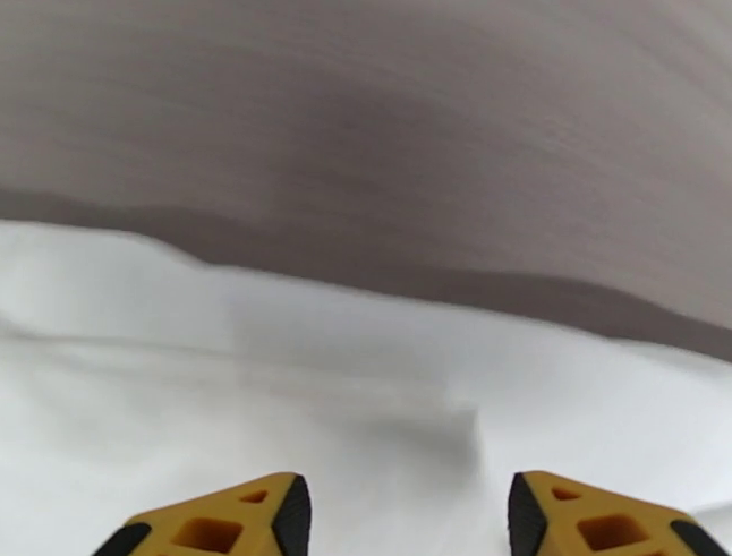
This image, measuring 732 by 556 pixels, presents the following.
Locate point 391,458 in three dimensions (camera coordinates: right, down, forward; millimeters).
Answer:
(7, 52, 132)

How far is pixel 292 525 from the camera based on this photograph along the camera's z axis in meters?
0.081

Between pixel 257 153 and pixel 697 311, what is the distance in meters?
0.163

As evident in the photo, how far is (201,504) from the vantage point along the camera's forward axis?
0.073m

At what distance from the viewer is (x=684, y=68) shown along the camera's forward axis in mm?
139

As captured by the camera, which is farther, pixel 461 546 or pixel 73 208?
pixel 461 546

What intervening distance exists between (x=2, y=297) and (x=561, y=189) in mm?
173

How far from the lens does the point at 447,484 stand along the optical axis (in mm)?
136

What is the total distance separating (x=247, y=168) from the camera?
119mm

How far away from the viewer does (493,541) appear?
141 millimetres

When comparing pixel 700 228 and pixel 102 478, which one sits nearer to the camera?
pixel 102 478

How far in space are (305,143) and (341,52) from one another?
0.028m

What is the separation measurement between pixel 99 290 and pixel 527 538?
0.119 meters

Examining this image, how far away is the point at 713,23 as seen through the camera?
14.1 cm

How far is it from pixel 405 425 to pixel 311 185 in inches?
2.80

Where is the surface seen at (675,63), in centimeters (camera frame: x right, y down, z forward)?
(11.8, -8.2, 13.8)

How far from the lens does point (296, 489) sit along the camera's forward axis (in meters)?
0.085

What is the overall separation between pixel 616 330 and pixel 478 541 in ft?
0.281

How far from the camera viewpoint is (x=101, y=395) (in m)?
0.116

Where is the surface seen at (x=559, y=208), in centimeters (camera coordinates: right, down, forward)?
(5.8, -2.1, 13.4)
